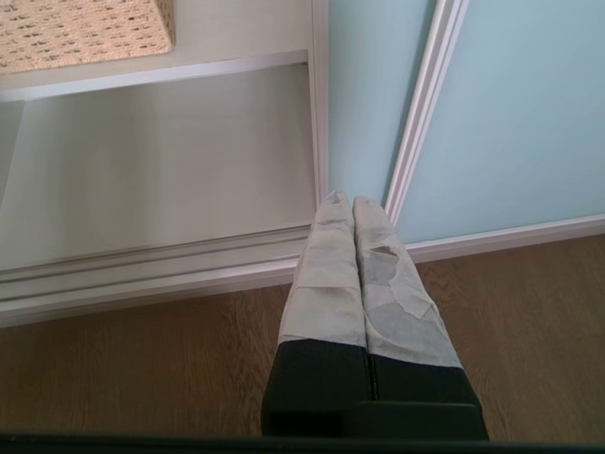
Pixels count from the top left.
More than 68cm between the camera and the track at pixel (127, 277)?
yes
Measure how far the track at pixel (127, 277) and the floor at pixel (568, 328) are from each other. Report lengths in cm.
94.9cm
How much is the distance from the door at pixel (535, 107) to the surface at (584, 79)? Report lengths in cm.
5.8cm
